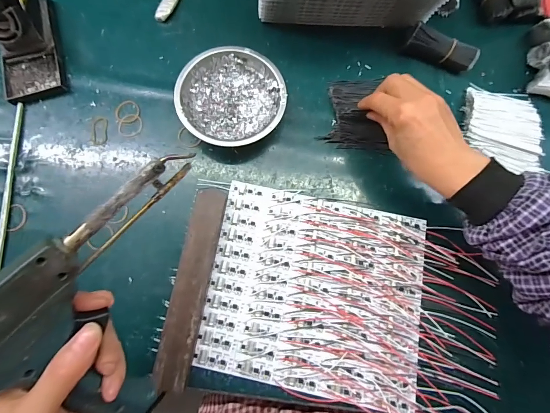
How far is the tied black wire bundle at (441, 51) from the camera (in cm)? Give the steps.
Opposite edges: (408, 36), (473, 66)
True size ≈ 9.4 cm
Size in pixels = √((473 − 408)² + (66 − 36)²) = 72 px
Focal length ≈ 320 px
Distance from the camera = focal length × true size / size in pixels = 320 × 9.4 / 72 = 41.8 cm
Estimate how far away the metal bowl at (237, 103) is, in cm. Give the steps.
Opposite edges: (173, 96), (287, 96)
True size ≈ 13.9 cm
Size in pixels = 287 − 173 = 114 px
Distance from the camera = focal length × true size / size in pixels = 320 × 13.9 / 114 = 39.0 cm
